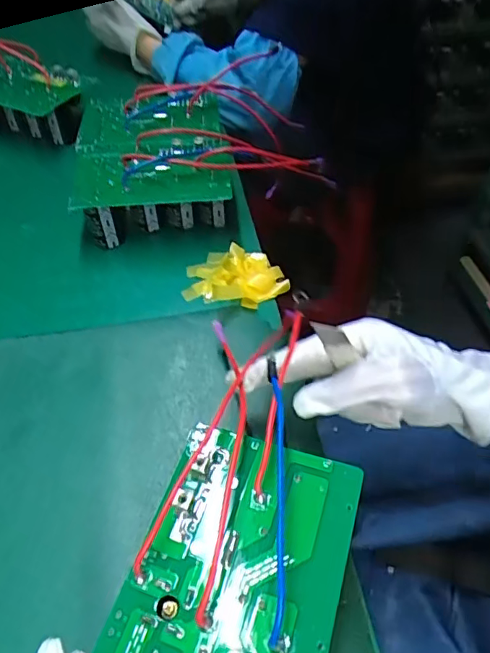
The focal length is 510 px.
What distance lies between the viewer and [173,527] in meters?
0.289

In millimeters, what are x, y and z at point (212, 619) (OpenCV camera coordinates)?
(-16, 149, 259)

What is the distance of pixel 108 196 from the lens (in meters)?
0.490

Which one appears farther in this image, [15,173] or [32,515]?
[15,173]

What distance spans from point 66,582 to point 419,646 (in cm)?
24.6

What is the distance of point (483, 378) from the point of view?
0.327 metres

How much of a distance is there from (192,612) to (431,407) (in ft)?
0.608

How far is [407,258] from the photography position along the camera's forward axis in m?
1.347

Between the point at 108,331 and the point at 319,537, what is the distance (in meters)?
0.263

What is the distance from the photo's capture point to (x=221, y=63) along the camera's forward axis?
0.654 m

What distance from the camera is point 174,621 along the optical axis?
0.851ft

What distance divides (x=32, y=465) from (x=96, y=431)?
0.163ft

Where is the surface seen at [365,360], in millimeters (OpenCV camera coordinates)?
(77, 22, 326)

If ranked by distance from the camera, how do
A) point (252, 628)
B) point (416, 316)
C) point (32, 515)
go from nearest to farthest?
point (252, 628), point (32, 515), point (416, 316)

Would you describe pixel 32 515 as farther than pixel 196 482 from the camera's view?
Yes

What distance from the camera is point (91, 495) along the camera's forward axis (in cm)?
35.6

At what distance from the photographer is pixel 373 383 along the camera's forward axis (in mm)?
313

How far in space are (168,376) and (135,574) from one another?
178 mm

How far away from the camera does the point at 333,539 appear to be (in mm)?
284

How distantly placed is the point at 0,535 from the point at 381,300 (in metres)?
1.234

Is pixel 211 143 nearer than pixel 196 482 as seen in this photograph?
No

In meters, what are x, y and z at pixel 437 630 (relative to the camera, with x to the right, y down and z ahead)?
(0.136, 0.214, 0.358)

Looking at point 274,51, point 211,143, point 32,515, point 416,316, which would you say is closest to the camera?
point 32,515
